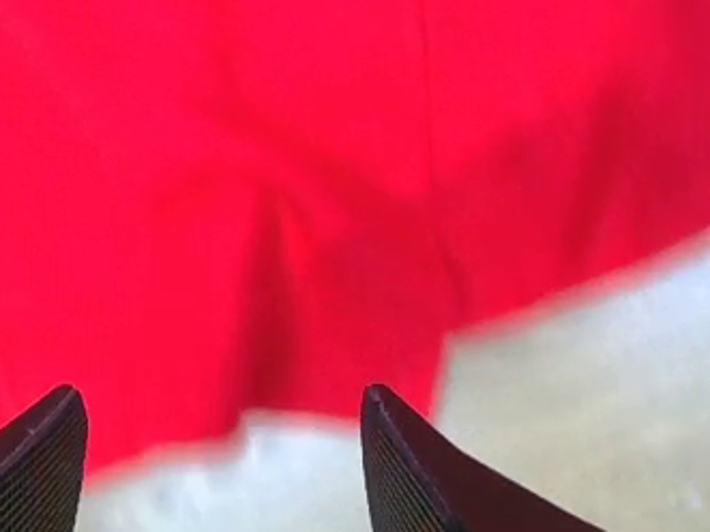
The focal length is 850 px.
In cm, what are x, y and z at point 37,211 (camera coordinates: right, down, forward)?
(-9.0, -1.6, 23.0)

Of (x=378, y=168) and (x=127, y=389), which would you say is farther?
(x=127, y=389)

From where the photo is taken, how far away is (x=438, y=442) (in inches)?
4.63

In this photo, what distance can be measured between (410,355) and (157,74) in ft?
0.332

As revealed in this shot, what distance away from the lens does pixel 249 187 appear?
22.5cm

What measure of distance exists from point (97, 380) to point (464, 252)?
0.112 metres

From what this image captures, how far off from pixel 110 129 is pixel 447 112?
0.293ft

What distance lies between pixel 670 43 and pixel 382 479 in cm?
13.1

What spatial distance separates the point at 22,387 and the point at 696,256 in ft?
0.625

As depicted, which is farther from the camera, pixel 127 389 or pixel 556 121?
pixel 127 389

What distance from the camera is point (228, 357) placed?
23.7 centimetres

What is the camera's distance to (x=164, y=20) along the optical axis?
0.218 meters

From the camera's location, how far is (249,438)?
246 mm

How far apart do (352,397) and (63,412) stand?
11.7 centimetres

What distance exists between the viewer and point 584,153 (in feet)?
0.693

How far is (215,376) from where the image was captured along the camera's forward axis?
0.782ft

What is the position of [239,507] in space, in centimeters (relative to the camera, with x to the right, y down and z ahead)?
(-3.5, 7.4, 25.2)

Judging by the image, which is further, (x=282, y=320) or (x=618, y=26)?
(x=282, y=320)

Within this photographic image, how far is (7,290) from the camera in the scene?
23.6 centimetres

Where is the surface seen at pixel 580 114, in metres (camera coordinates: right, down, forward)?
(0.053, -0.036, 0.210)

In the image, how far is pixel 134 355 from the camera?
0.238 metres
